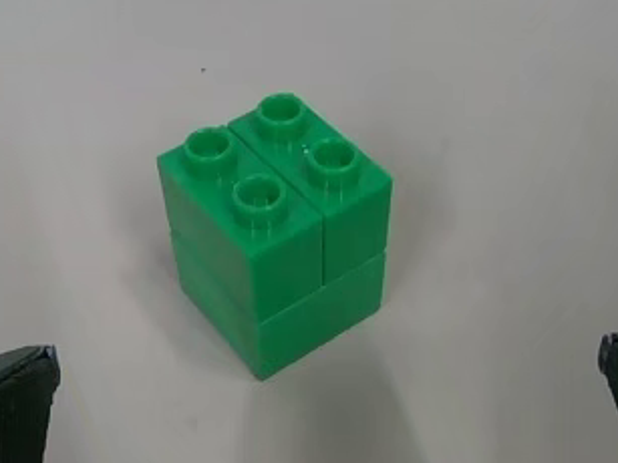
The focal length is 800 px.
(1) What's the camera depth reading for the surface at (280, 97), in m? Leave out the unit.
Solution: 0.155
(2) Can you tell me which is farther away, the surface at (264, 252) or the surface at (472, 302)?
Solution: surface at (472, 302)
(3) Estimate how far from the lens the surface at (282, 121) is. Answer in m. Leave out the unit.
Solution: 0.155
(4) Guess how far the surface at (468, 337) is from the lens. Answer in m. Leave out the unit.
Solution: 0.165
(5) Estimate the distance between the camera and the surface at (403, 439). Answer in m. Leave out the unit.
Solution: 0.148
